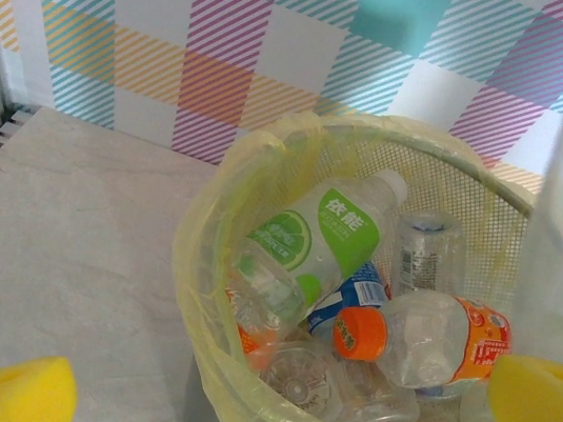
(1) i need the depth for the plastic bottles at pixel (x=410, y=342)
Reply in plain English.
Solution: About 0.242 m.
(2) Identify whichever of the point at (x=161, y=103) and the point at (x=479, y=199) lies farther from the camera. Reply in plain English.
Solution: The point at (x=161, y=103), by depth.
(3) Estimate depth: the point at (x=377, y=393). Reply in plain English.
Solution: 0.262 m from the camera.
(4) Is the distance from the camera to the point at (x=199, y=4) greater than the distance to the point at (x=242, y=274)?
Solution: Yes
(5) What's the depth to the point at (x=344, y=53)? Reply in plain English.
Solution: The depth is 0.488 m.
